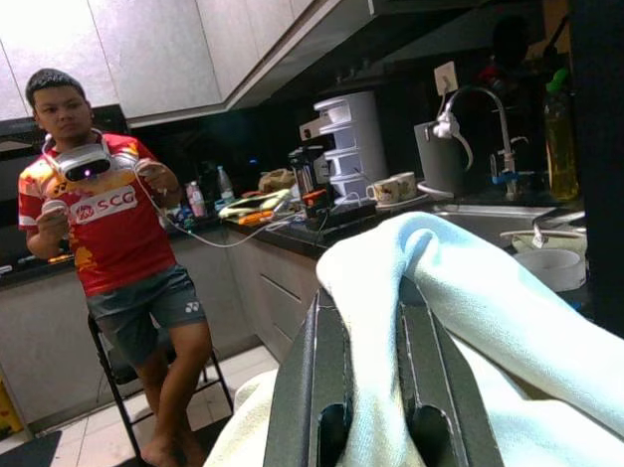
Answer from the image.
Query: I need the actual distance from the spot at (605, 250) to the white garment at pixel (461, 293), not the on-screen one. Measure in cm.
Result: 33.3 cm
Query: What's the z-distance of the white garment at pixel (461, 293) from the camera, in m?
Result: 0.098 m
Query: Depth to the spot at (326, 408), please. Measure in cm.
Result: 6.8 cm
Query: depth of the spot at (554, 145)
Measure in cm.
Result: 83.4 cm
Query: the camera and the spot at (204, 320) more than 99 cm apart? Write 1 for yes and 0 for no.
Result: 1
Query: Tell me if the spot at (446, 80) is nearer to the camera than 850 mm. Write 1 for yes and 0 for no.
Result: 0
